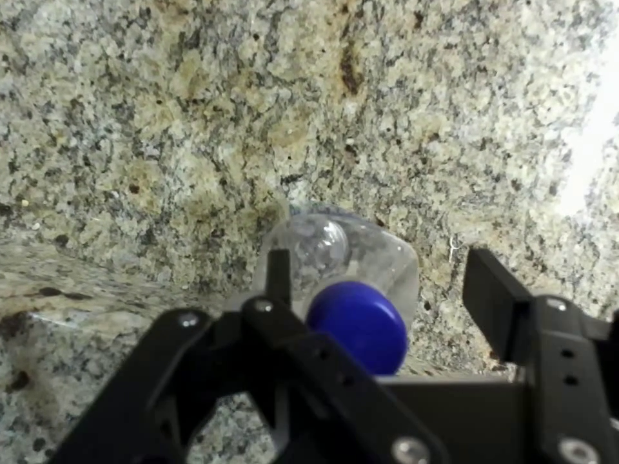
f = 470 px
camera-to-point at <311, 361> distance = 3.7 inches.
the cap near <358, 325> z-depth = 5.4 inches.
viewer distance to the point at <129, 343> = 7.8 inches.
